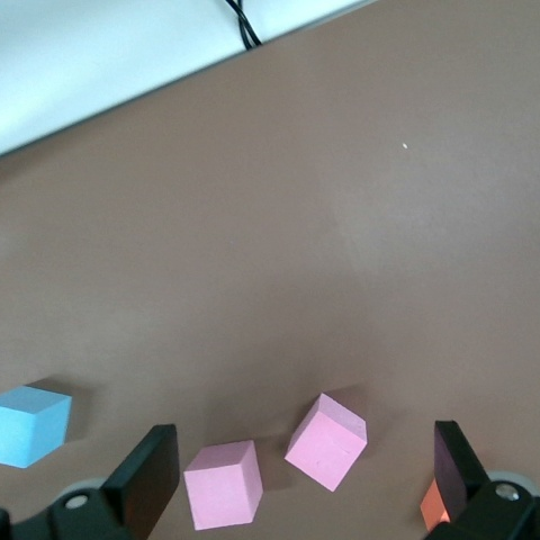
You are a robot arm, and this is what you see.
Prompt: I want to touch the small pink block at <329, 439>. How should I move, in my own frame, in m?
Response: Move 0.007 m right, 0.139 m down and 0.258 m forward.

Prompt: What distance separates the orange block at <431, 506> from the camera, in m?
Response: Maybe 0.466 m.

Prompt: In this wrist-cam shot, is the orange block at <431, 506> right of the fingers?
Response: Yes.

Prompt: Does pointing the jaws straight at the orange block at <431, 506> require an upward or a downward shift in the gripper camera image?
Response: Shift down.

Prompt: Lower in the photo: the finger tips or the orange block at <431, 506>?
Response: The orange block at <431, 506> is lower in the photo.

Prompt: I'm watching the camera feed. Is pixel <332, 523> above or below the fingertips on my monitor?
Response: Pixel <332, 523> appears below the fingertips in the shot.

